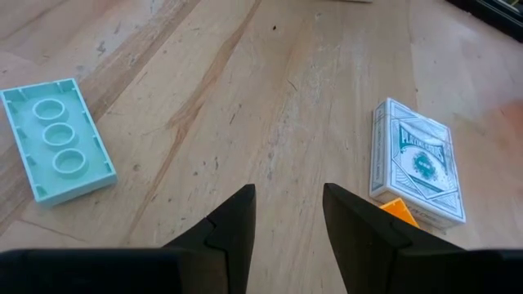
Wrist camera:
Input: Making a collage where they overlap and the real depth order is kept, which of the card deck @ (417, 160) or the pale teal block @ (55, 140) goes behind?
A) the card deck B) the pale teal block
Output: A
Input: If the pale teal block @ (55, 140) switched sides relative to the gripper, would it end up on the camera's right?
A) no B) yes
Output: B
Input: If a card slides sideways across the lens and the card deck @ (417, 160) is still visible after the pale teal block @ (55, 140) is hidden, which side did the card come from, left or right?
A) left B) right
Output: A
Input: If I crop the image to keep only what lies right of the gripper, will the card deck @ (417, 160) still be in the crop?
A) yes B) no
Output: A
